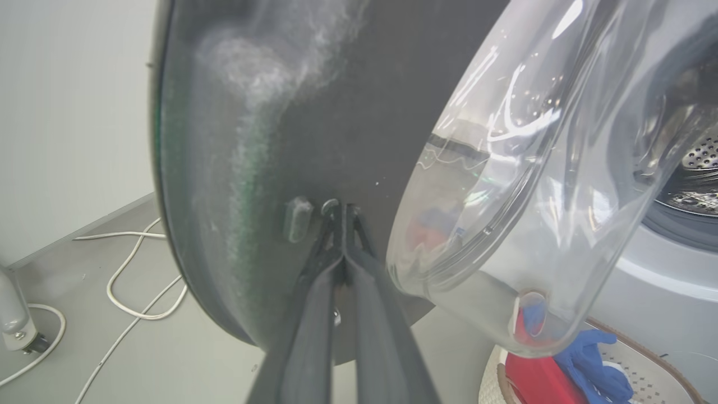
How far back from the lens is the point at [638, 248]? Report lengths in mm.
Around 429 mm
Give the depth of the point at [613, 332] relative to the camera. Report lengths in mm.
Around 446 mm
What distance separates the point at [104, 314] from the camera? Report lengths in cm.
Around 60.3 cm
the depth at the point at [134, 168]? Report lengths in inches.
Around 32.5 in
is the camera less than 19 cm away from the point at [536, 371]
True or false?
False
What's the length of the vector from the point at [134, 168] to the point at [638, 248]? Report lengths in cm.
Around 121.9 cm
